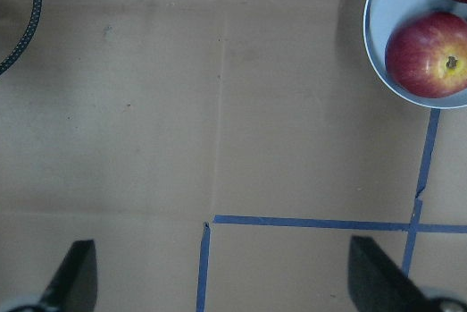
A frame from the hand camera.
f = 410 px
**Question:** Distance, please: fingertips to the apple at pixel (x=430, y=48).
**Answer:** 0.297 m

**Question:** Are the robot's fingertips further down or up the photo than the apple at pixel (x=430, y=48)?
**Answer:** down

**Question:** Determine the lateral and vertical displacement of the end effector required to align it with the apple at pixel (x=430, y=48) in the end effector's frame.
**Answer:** right 0.195 m / up 0.081 m

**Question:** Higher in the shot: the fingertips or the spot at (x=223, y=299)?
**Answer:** the fingertips

